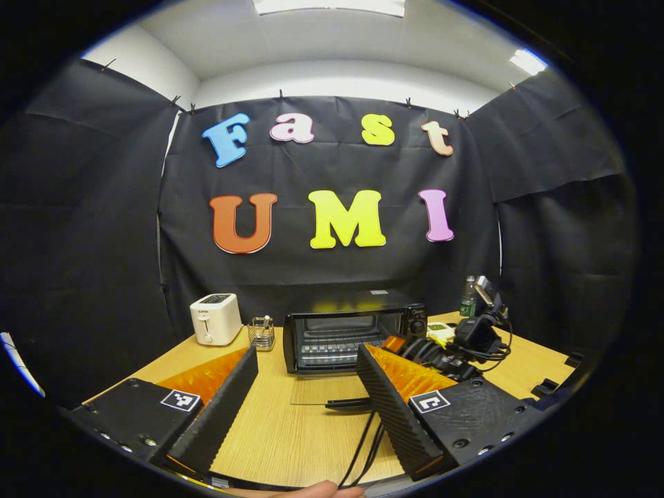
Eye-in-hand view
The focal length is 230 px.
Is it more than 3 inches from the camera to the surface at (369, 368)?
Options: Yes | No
Yes
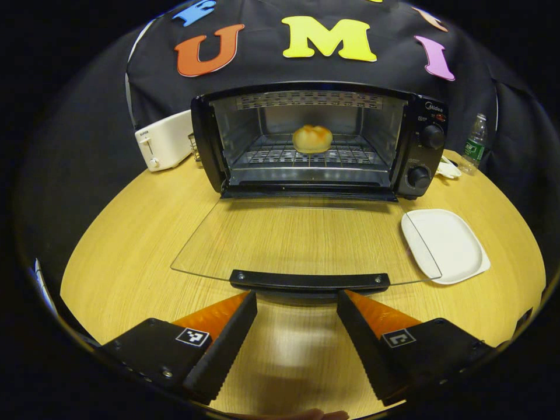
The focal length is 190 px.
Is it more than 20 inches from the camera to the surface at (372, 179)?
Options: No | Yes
No
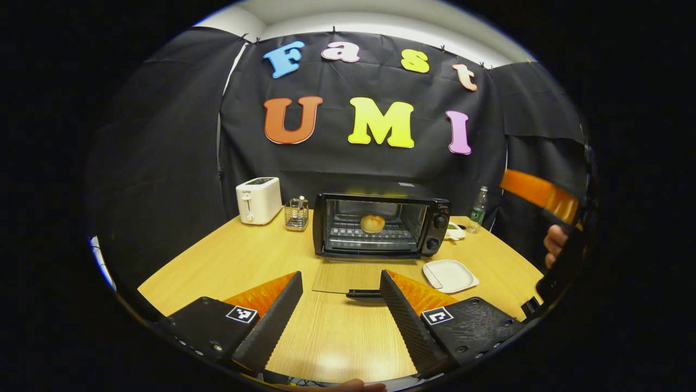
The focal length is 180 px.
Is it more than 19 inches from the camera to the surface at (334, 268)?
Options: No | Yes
No
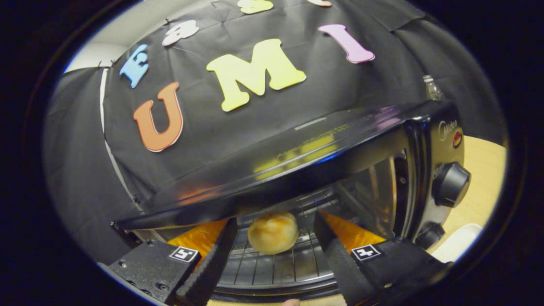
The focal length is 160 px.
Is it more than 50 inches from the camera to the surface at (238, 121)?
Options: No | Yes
No
